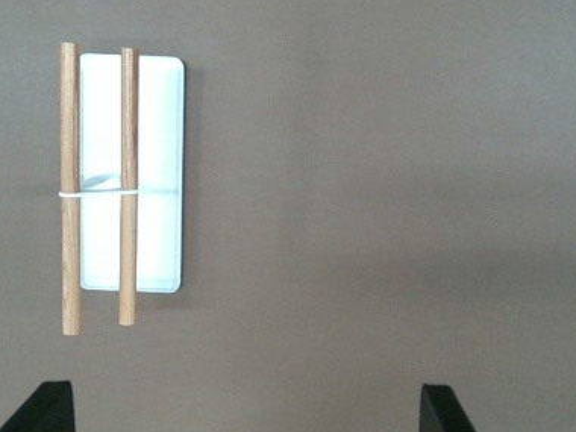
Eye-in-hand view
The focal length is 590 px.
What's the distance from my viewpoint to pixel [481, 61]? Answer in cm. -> 59.4 cm
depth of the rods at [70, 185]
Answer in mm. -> 475 mm
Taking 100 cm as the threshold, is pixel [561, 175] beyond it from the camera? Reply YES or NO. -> NO
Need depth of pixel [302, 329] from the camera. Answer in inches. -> 24.9 in
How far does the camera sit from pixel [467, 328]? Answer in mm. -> 637 mm
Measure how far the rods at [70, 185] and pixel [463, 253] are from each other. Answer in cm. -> 39.7 cm
